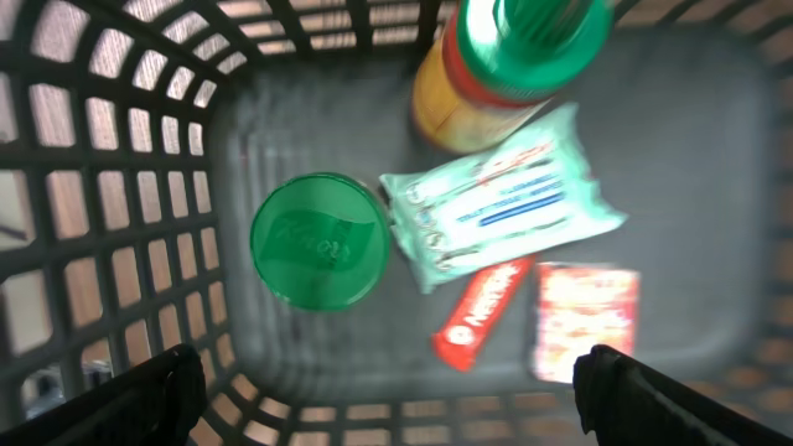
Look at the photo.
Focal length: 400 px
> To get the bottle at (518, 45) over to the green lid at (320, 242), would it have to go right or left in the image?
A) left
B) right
A
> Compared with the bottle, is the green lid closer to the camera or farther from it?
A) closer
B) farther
B
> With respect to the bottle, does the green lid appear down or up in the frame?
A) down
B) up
A
